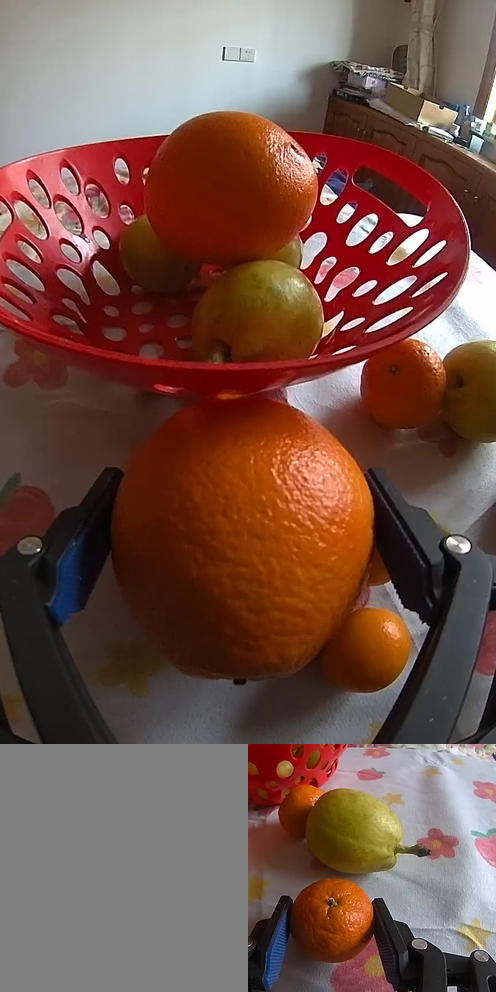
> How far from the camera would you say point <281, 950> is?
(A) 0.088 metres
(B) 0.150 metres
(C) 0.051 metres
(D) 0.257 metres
(A) 0.088 metres
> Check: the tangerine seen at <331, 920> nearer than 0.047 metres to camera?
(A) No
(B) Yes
(A) No
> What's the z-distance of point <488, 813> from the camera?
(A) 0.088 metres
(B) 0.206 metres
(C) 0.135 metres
(B) 0.206 metres
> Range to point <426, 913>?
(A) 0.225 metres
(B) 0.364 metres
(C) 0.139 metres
(C) 0.139 metres
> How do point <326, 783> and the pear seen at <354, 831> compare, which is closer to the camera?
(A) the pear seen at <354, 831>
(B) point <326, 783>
(A) the pear seen at <354, 831>
